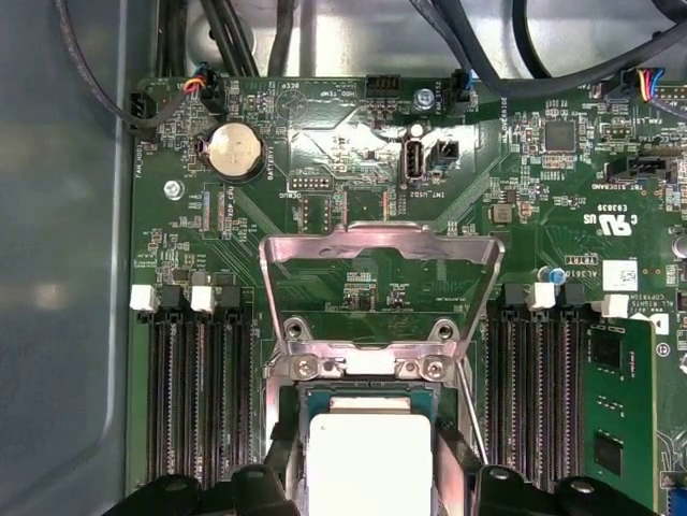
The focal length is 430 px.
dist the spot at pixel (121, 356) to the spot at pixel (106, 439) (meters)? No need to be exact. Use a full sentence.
The spot at pixel (106, 439) lies at a distance from the spot at pixel (121, 356) of about 0.03 meters.
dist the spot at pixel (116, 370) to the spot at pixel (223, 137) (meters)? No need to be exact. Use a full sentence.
The spot at pixel (223, 137) lies at a distance from the spot at pixel (116, 370) of about 0.09 meters.
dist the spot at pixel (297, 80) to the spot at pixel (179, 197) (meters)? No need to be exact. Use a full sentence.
The spot at pixel (179, 197) lies at a distance from the spot at pixel (297, 80) of about 0.06 meters.
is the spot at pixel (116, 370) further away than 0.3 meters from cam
no
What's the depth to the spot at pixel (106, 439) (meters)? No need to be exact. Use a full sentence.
The distance between the lens and the spot at pixel (106, 439) is 0.15 meters.
